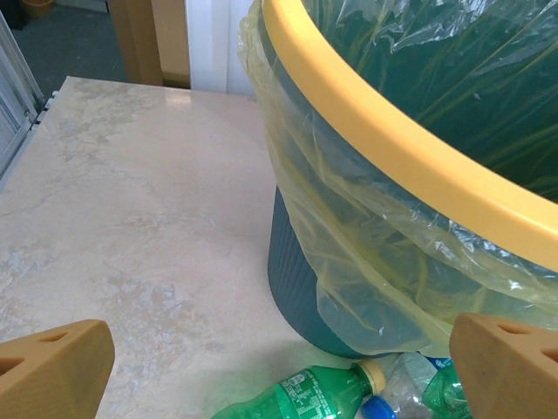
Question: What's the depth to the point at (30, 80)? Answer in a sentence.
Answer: The range from the camera to the point at (30, 80) is 19.8 in.

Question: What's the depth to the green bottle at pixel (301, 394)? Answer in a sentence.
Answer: The range from the camera to the green bottle at pixel (301, 394) is 11.0 in.

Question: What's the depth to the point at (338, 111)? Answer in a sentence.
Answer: The range from the camera to the point at (338, 111) is 4.3 in.

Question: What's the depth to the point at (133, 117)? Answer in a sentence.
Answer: The range from the camera to the point at (133, 117) is 20.1 in.

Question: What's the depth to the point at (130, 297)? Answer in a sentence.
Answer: The range from the camera to the point at (130, 297) is 14.2 in.

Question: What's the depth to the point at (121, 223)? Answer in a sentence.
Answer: The range from the camera to the point at (121, 223) is 16.0 in.

